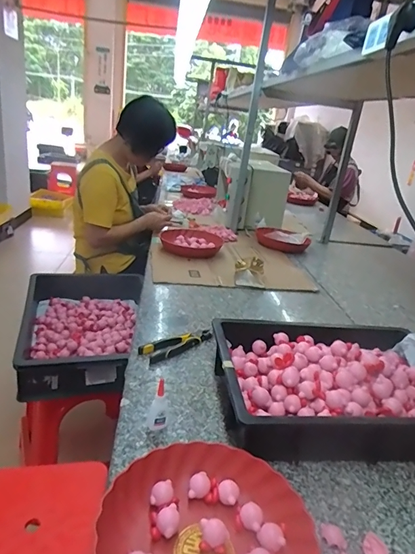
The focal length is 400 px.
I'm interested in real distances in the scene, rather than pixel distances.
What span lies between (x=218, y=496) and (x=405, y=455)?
318 millimetres

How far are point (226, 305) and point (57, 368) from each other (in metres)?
0.47

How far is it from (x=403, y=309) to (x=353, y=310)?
195 mm

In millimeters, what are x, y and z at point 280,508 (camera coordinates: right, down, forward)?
(92, 292, 503)

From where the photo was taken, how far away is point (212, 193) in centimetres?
250.0

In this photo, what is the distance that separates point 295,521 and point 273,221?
1.53m

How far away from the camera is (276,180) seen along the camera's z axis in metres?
1.81

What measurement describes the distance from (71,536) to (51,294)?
904mm

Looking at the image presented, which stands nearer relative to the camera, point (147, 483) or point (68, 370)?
point (147, 483)

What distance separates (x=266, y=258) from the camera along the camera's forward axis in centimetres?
151.0

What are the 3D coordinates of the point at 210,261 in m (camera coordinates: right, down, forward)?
(0.011, -0.055, 1.432)

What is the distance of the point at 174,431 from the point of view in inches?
25.25

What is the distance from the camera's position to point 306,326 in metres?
0.86

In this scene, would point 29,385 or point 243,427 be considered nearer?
point 243,427

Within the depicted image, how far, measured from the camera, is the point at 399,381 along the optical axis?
2.291 ft

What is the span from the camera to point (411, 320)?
46.06 inches

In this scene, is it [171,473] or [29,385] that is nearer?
[171,473]

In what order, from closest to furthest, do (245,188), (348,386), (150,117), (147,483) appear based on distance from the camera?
(147,483), (348,386), (150,117), (245,188)

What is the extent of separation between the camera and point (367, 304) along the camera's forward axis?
4.077 feet

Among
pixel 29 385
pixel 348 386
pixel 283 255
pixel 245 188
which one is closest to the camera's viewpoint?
pixel 348 386

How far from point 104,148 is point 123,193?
0.642 feet

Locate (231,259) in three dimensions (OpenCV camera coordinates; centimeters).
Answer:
(9.0, -6.7, 148.6)

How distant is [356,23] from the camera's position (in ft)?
2.99
